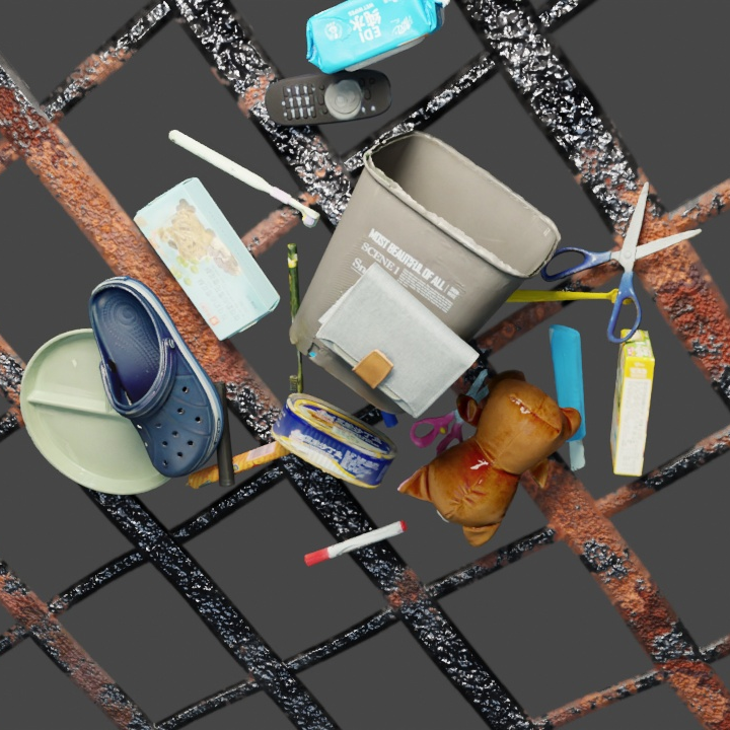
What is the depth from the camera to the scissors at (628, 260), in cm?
98.5
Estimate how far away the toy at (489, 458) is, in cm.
105.9
